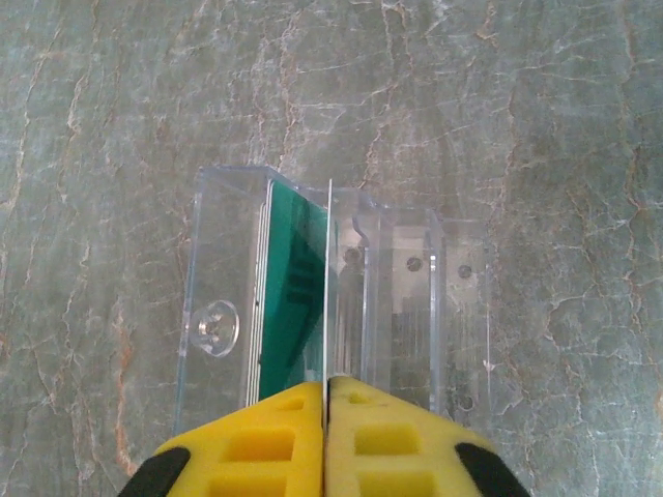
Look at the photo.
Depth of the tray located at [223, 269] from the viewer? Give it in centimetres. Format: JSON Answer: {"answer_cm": 22.7}
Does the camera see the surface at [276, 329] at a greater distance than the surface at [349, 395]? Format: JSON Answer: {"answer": true}
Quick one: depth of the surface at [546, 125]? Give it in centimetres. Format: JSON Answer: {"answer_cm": 20.4}
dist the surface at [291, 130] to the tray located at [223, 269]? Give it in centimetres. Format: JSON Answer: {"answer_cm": 8.8}
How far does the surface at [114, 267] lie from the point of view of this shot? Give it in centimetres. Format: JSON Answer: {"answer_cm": 24.3}
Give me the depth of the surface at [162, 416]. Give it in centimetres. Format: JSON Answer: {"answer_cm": 22.0}
